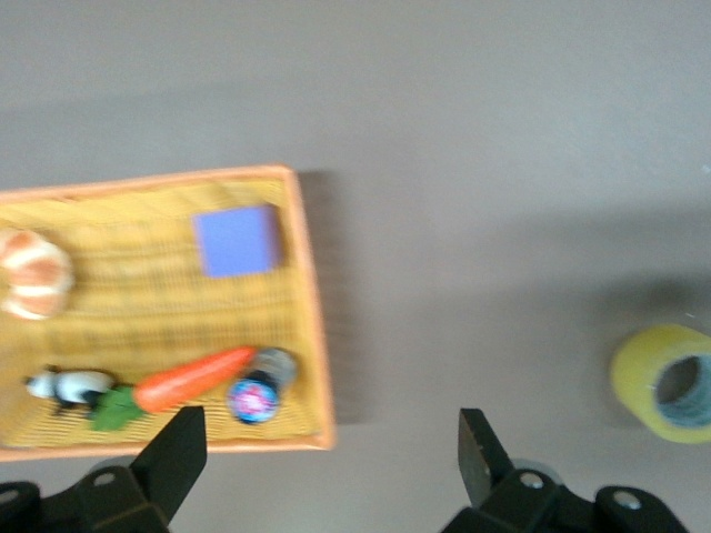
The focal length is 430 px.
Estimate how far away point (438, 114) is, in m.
0.435
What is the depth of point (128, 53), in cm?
44.5
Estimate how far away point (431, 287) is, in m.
0.465
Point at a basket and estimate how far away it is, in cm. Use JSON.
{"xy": [144, 313], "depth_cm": 48.8}
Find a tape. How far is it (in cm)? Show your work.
Pixel: (646, 360)
Opposite edges: (661, 325), (661, 435)
Size in pixels = 435 - 325 = 110 px
Real size: about 10.9 cm
Depth = focal length * real size / size in pixels = 430 * 10.9 / 110 = 42.6 cm
